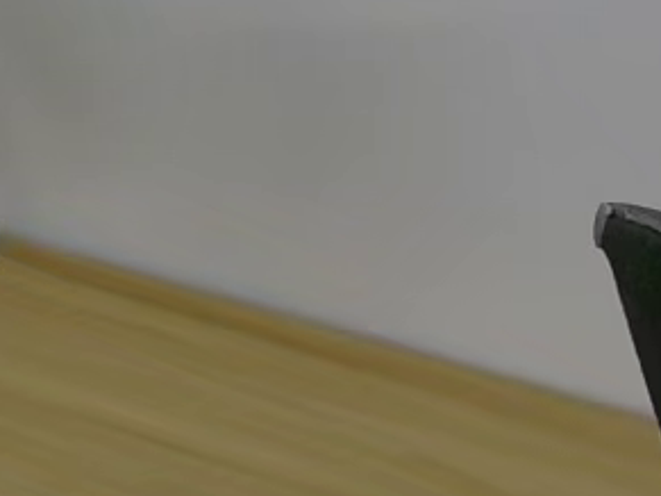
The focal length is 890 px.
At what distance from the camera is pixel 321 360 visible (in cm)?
32.4

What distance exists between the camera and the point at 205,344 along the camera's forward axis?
31.7cm

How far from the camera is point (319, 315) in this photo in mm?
370

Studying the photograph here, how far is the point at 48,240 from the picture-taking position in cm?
34.1

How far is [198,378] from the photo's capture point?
30.5cm

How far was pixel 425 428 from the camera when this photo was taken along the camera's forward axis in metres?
0.312

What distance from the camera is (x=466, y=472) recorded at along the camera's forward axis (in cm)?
30.2

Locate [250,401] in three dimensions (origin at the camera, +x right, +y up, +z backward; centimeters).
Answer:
(-2.7, -5.1, -30.4)

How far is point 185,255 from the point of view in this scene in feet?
1.181

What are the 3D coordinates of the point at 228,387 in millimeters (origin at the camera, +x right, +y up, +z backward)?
(-35, -47, -306)

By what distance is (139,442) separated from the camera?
0.923ft
